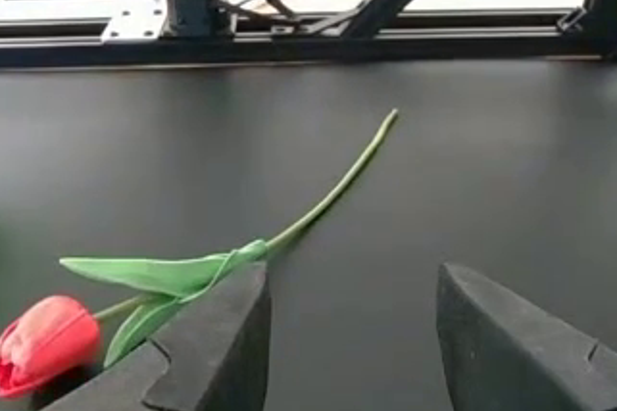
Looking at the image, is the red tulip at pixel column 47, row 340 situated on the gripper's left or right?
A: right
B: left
B
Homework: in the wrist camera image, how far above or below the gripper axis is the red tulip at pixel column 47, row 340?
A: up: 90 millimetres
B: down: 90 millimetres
B
